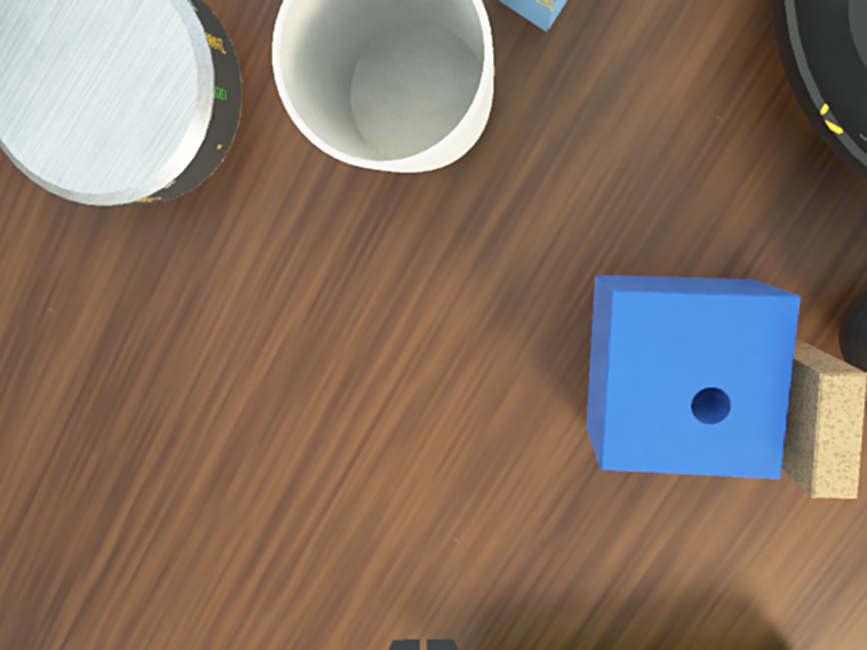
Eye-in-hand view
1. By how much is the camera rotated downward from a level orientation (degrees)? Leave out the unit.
78
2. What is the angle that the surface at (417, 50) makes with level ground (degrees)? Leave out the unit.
0
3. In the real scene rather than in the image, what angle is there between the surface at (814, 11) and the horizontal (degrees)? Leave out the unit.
35
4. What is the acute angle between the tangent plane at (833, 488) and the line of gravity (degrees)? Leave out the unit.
90
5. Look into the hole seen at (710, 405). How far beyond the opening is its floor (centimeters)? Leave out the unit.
2
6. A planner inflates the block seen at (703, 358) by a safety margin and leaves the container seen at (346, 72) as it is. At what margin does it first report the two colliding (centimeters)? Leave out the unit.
7
